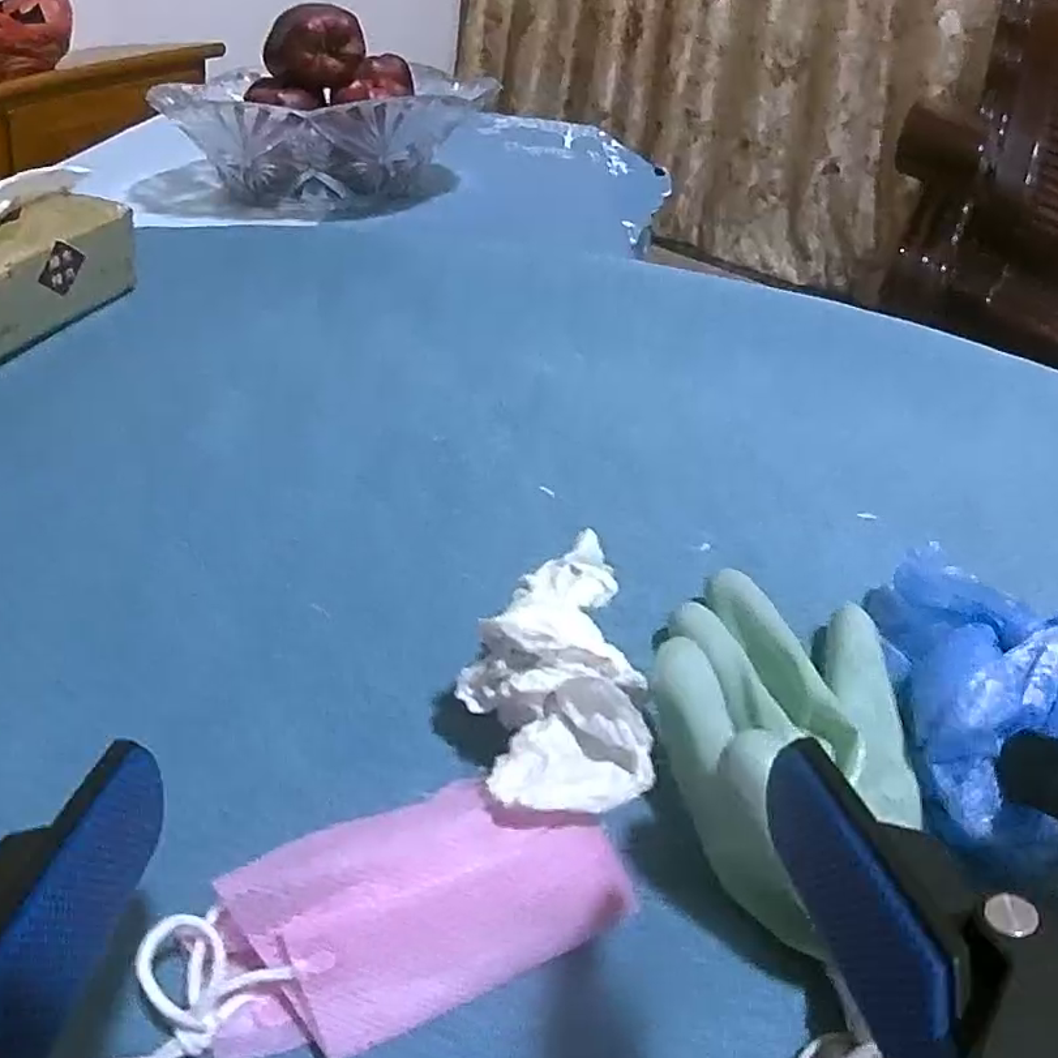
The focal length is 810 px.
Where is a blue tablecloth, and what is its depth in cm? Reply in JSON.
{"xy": [201, 531], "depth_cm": 25.6}
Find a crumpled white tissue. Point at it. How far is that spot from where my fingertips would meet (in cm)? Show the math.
Where the fingertips would meet: at (468, 748), depth ≈ 13.1 cm
Crumpled white tissue: at (553, 701), depth ≈ 16.9 cm
Ahead = object depth - fingertip depth = 16.9 - 13.1 = 3.8 cm
Right of the fingertips ≈ 1.8 cm
Down from the fingertips ≈ 0.0 cm
Total distance = sqrt(ahead^2 + right^2 + down^2) = sqrt(3.8^2 + 1.8^2 + 0.0^2) = 4.2 cm
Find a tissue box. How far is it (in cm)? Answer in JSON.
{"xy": [12, 283], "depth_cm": 32.7}
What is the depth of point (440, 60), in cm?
218.9
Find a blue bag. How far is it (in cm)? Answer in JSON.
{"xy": [1023, 675], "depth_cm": 17.1}
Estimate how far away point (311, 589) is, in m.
0.239
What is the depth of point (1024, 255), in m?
1.324
